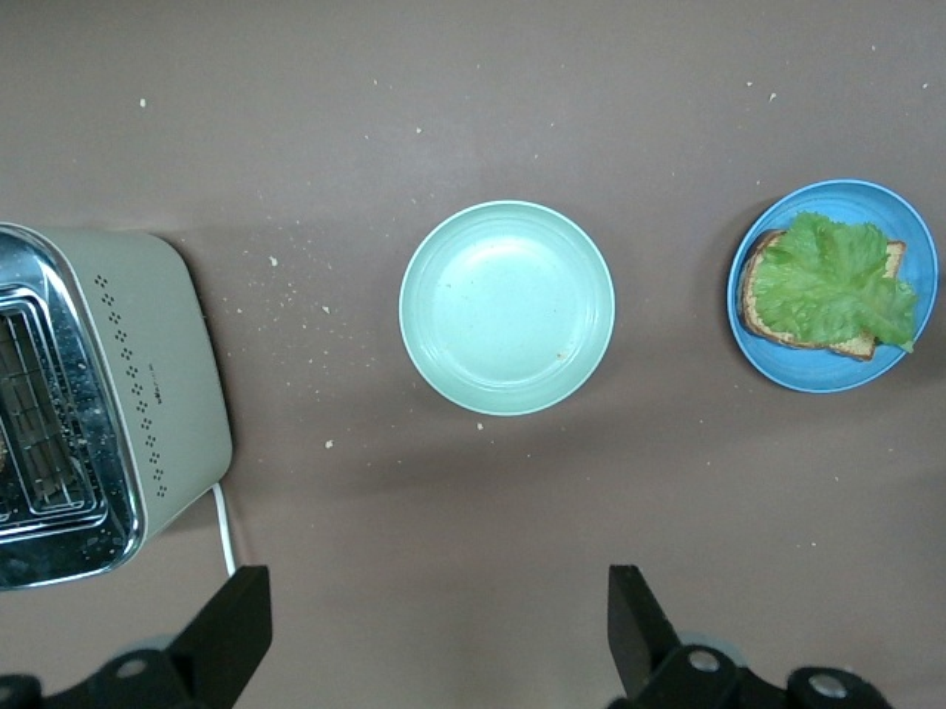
If the frame stays fixed, which way must the picture move to put the toaster in the centre, left or right?
right

Would you need to subtract from the toaster's x-coordinate to reach the centre's x?
no

